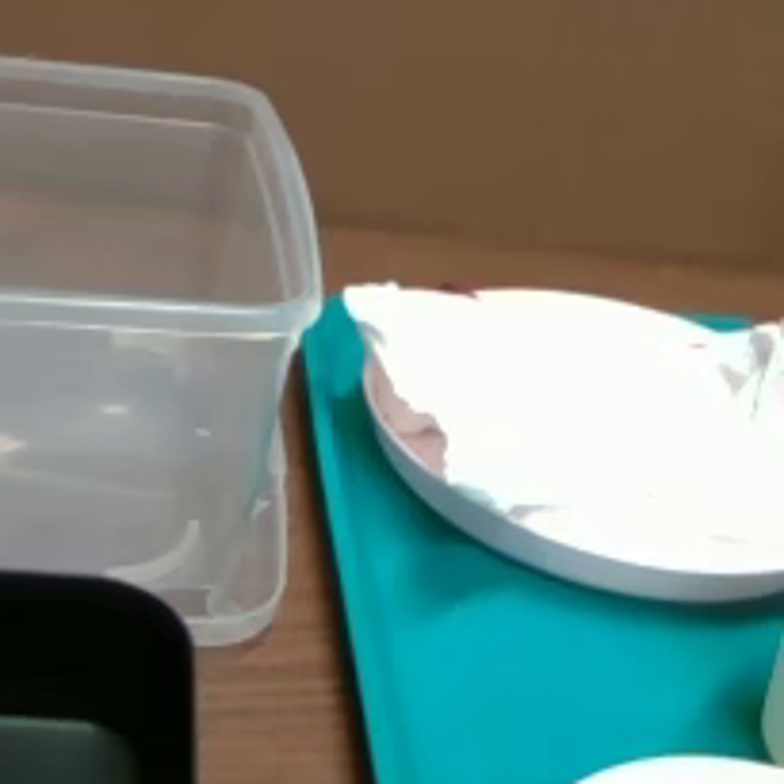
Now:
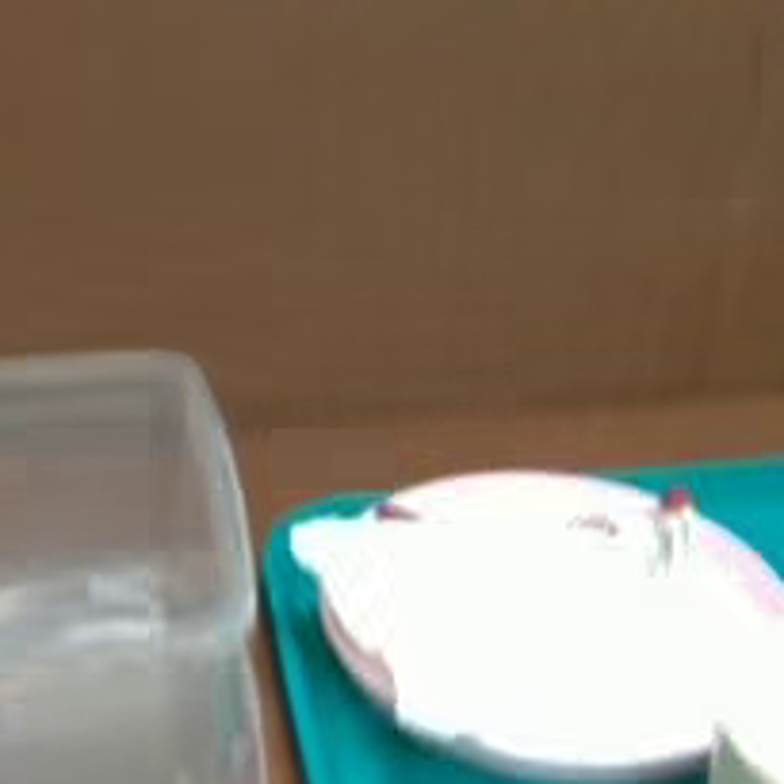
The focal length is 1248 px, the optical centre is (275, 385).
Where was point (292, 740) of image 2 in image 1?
[319, 508]
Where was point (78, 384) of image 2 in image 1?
[136, 94]
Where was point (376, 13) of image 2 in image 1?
out of view
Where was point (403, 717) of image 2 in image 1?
[448, 490]
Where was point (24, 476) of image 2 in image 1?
[60, 192]
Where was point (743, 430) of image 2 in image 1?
out of view
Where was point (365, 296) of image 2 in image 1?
[443, 98]
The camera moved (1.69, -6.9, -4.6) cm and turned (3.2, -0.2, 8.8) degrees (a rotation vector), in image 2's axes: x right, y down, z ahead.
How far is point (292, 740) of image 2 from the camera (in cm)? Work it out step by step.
Match in image 1: (319, 508)
Lens distortion: small
Without the rotation = (319, 508) rotated by (-3.2, 0.2, -8.8) degrees = (347, 570)
Disparity in y = 570 - 740 = -170 px
Pixels from centre = 570 - 385 = 185 px
Depth = (focal length · move down - pixels from centre · move ahead) / disparity = (1248 · (-6.9) - 185 · (-4.6)) / (-170) = (-8611.2 - (-851)) / (-170) = -7760.2 / (-170) = 45.6 cm
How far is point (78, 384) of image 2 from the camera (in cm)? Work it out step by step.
Match in image 1: (136, 94)
Lens distortion: small
Without the rotation = (136, 94) rotated by (-3.2, 0.2, -8.8) degrees = (105, 190)
Disparity in y = 190 - 384 = -194 px
Pixels from centre = 190 - 385 = -195 px
Depth = (focal length · move down - pixels from centre · move ahead) / disparity = (1248 · (-6.9) - (-195) · (-4.6)) / (-194) = (-8611.2 - 897) / (-194) = -9508.2 / (-194) = 49.0 cm
